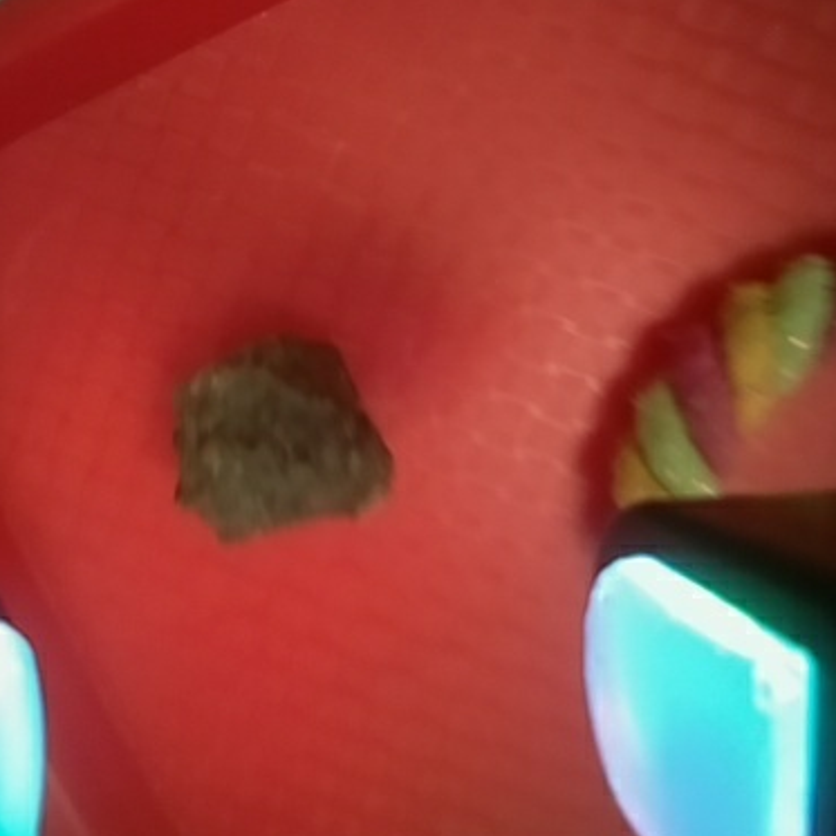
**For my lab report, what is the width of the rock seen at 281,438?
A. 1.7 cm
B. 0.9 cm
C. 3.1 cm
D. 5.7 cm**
C.

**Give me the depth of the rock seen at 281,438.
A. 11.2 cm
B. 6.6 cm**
A.

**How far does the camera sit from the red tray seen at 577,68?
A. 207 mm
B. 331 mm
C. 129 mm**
C.

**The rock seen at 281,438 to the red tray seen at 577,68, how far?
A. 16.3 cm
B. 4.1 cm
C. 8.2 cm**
C.

